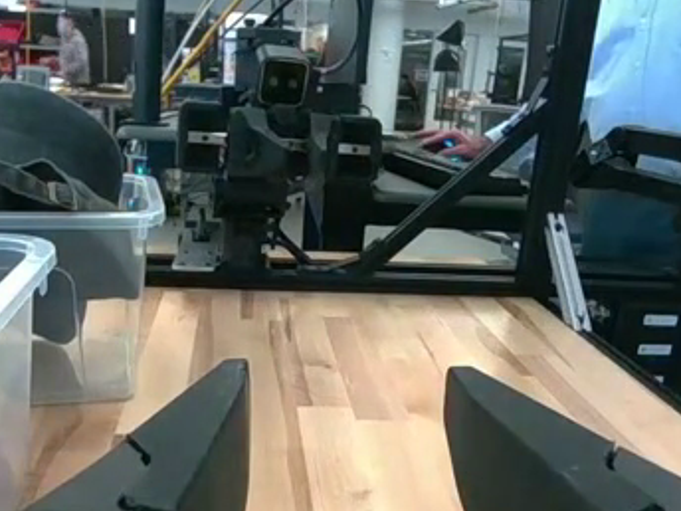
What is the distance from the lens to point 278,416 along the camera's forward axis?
0.542 m

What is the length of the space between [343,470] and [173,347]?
249 millimetres

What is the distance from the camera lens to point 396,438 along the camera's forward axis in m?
0.532

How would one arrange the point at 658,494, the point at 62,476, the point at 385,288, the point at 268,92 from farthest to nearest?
1. the point at 385,288
2. the point at 268,92
3. the point at 62,476
4. the point at 658,494

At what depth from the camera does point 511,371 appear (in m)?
0.674

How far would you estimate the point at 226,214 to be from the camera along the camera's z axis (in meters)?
0.776

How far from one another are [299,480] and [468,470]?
1.295 ft

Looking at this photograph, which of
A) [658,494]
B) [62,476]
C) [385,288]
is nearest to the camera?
[658,494]

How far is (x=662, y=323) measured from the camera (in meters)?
0.959

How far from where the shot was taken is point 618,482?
6.8 cm

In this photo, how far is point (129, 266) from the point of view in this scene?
493mm

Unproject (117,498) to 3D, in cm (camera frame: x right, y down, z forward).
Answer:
(-2.2, 2.4, 6.0)

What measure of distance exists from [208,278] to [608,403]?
0.493m

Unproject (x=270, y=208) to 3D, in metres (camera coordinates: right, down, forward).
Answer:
(-0.086, -0.055, 0.771)

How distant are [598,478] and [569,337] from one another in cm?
75.7

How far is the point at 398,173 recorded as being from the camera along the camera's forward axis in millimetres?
1321

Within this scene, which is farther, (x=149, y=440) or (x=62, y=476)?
(x=62, y=476)

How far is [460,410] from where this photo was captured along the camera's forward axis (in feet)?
0.328

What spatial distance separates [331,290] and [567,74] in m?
0.400

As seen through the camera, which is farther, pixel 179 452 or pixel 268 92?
pixel 268 92

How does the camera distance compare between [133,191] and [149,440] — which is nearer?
[149,440]

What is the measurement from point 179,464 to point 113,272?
451 millimetres

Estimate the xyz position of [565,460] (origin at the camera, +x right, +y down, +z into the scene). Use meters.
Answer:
(0.025, 0.023, 0.074)
